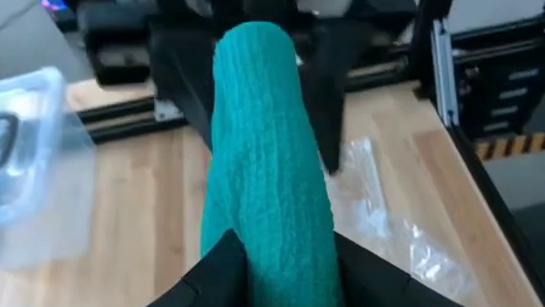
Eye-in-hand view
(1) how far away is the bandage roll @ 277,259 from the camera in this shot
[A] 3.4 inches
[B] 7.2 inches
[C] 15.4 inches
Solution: A
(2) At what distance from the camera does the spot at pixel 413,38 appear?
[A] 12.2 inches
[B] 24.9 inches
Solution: B
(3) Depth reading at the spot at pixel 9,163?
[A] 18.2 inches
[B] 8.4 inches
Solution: A
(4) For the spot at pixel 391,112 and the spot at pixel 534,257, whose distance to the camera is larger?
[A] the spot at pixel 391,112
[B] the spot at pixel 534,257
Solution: A
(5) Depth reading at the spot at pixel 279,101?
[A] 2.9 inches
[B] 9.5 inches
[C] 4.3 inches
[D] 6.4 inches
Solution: C
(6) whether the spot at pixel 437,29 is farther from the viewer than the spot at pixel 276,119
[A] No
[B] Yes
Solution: B
